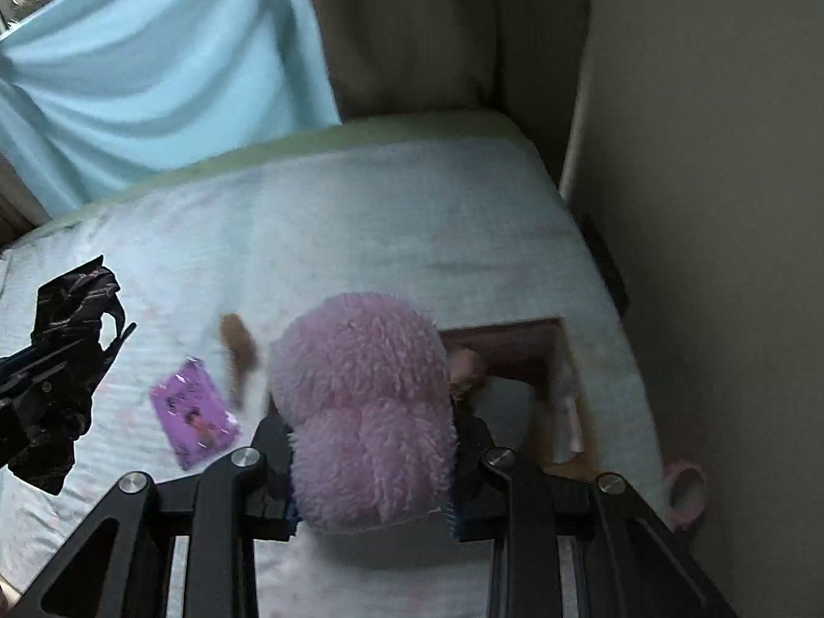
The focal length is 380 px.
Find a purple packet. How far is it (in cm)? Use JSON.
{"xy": [191, 410], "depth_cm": 47.4}
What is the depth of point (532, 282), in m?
0.491
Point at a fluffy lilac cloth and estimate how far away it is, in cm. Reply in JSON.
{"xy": [359, 371], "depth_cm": 8.5}
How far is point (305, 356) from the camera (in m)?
0.089
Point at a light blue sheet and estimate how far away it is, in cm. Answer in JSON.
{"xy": [187, 54], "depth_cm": 78.1}
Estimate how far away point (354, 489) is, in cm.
7.1
